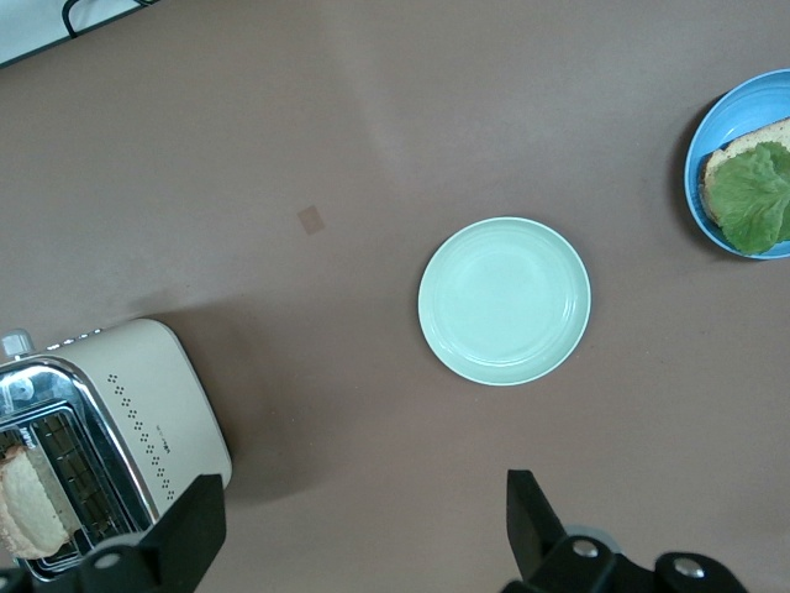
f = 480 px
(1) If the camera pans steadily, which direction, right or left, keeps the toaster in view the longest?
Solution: left
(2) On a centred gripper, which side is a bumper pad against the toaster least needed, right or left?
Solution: right
